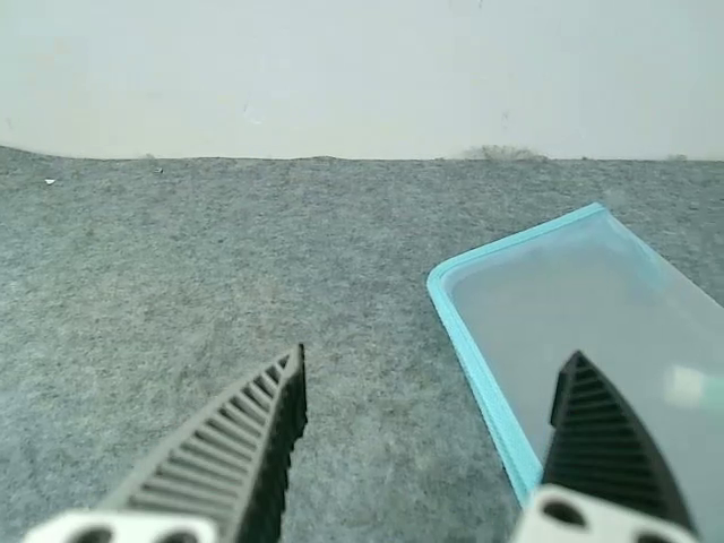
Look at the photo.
Question: Point (15, 420): less than 6 in from camera? Answer in JSON.
Answer: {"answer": false}

Question: Looking at this photo, what's the depth of point (600, 231) (inches)? Answer in JSON.
Answer: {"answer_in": 12.8}

Question: What's the spatial distance between point (198, 125) and point (626, 311) (inches)? Answer in JSON.
Answer: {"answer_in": 13.4}

Question: Judging by depth only, is point (212, 209) nearer to the viewer than point (626, 311)? Answer in JSON.
Answer: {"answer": false}

Question: Give the depth of point (145, 172) relative to the camera. (Unit: inches) Answer in JSON.
Answer: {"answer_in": 16.5}

Question: Which lies at the greater depth: point (198, 125) or point (247, 284)? Answer in JSON.
Answer: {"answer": "point (198, 125)"}

